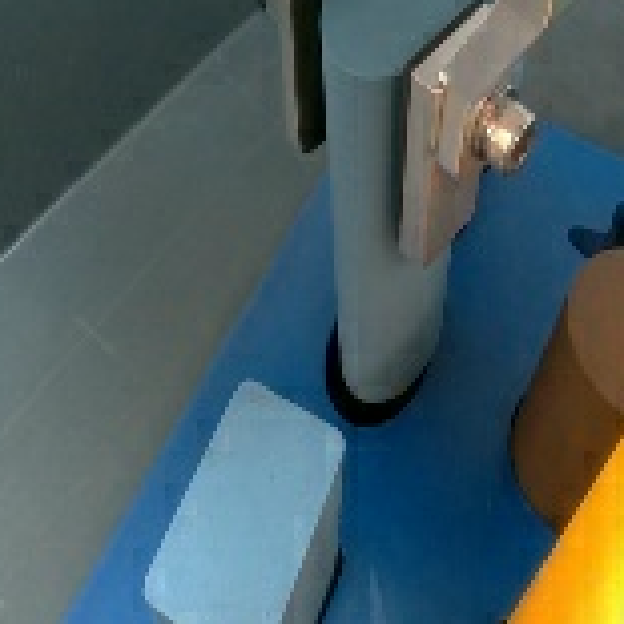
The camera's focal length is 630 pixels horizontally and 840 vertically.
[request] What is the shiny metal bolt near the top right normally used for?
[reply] Fastening parts together
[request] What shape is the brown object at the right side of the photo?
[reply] A cylinder
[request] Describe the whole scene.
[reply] A blue surface holds a light-blue block, a brown rounded object and a bright yellow-orange object that is cut off by the corner of the picture. A grey-blue upright piece stands among them, with metal parts and a shiny bolt close to its upper end. A flat grey surface runs along the left side.
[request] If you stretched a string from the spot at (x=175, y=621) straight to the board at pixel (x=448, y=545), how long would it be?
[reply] The vector from the spot at (x=175, y=621) to the board at pixel (x=448, y=545) has a length of 8.6 cm.
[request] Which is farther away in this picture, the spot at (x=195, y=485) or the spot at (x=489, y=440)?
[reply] Seen from the camera, of the spot at (x=195, y=485) and the spot at (x=489, y=440) the further one is the spot at (x=489, y=440).
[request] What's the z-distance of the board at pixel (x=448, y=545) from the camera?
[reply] Measured from the camera, the board at pixel (x=448, y=545) is 17.5 cm away.
